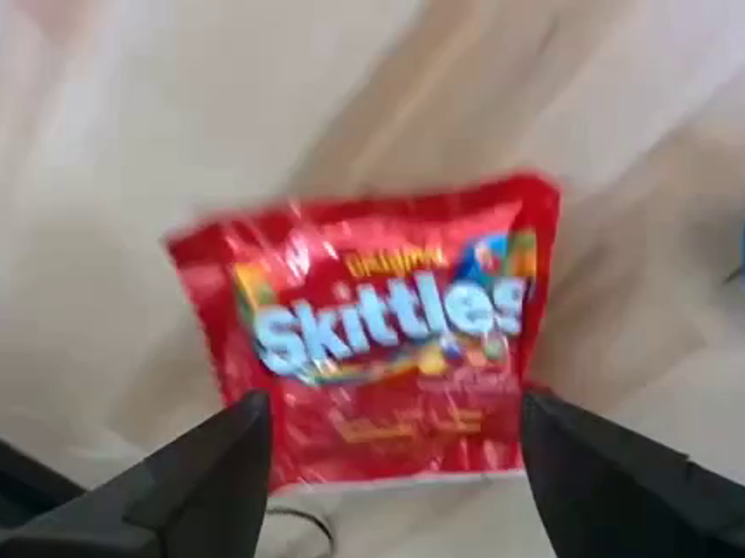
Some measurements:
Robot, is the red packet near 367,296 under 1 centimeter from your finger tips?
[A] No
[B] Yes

A

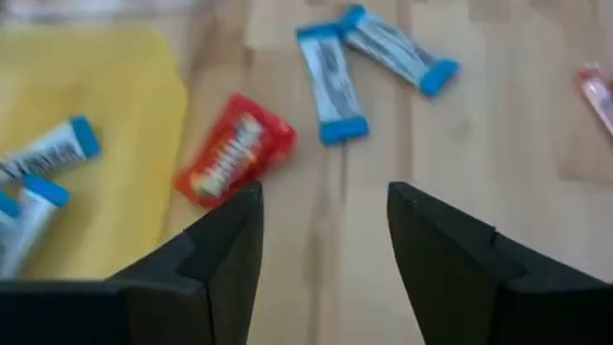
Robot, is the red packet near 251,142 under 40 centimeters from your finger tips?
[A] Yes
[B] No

A

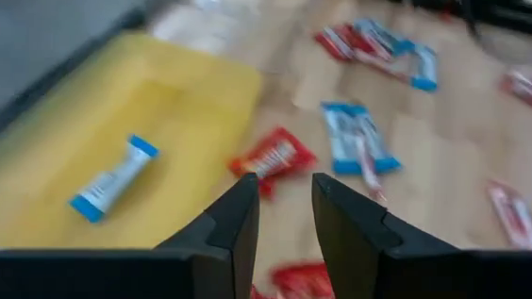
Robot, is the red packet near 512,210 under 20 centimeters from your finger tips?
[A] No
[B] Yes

A

